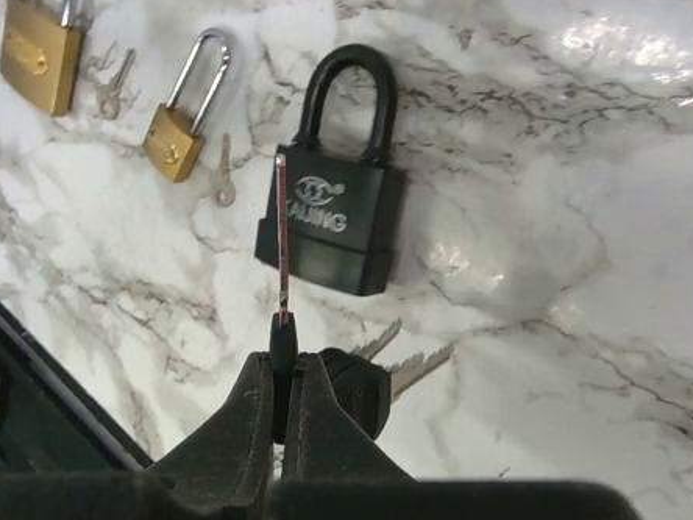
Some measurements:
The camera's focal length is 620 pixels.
Q1. What's the distance from my viewpoint to the spot at (211, 17) (m)?
A1. 0.283 m

Q2. I'd like the distance from the camera to the spot at (234, 305). (Unit: m)
A2. 0.299 m

Q3. How far are the spot at (211, 17) and the spot at (390, 281) from each other (m)?
A3. 0.149 m

